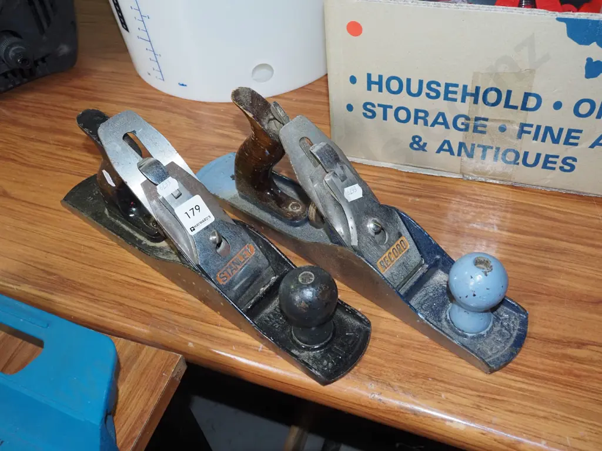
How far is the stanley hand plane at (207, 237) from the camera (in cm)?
46.5
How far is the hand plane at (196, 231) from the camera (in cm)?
46.5
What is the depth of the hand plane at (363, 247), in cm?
47.3
